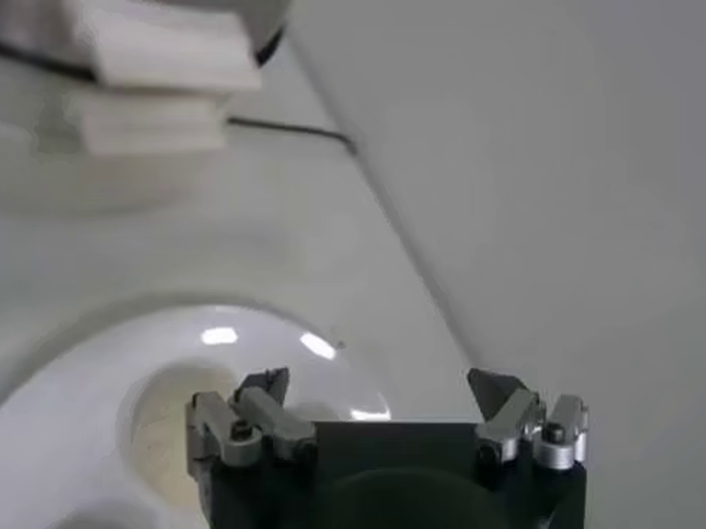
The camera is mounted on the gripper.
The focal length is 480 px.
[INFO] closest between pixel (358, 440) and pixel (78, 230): pixel (358, 440)
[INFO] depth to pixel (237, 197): 437 mm
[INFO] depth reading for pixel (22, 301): 306 mm
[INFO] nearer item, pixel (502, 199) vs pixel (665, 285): pixel (665, 285)
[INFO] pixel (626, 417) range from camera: 436 mm
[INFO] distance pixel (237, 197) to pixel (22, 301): 189 mm
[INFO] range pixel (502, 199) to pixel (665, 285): 167 mm
